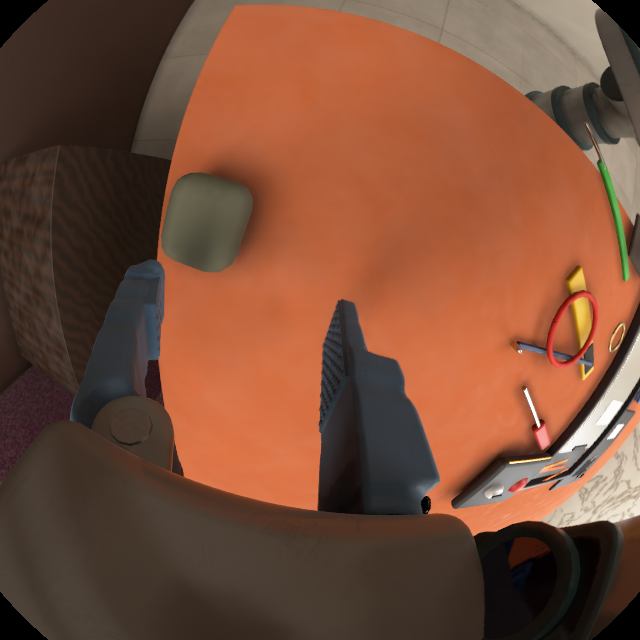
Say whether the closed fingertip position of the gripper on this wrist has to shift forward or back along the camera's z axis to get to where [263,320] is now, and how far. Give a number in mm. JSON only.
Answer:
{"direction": "forward", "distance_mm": 39}

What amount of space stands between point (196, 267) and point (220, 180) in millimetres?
53

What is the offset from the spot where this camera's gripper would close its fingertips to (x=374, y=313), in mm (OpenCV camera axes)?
(34, -6, 34)

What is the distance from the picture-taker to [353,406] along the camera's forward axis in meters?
0.06

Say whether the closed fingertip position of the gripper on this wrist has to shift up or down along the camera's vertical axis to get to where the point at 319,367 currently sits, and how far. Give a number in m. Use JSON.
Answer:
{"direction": "down", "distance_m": 0.036}

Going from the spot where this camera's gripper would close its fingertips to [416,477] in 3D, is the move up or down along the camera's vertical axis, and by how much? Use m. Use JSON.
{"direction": "down", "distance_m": 0.032}

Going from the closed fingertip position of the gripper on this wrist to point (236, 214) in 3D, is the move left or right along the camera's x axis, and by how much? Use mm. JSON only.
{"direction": "left", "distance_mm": 50}

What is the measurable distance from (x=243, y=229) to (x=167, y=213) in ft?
0.16

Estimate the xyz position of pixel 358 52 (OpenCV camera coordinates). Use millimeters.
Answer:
(26, -178, 99)

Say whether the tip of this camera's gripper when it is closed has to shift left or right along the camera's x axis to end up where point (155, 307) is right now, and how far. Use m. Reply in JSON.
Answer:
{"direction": "left", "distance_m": 0.069}

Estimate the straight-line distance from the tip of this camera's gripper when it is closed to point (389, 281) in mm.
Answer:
56

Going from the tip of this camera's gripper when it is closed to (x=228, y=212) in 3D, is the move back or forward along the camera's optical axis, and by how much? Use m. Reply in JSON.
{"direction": "back", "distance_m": 0.025}

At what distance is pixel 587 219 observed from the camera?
0.13 m

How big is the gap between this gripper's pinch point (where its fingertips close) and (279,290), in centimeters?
4.9

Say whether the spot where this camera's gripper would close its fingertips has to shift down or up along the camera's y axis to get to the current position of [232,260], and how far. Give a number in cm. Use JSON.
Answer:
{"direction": "up", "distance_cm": 3.8}

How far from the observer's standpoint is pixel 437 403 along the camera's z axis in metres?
0.22

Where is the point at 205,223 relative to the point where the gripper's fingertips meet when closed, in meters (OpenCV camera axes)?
(-0.067, -0.054, -0.024)

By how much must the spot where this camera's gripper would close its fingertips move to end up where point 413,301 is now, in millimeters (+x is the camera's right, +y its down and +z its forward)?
(62, -15, 29)

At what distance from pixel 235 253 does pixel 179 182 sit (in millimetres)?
56

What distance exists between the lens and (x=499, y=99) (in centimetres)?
10.2
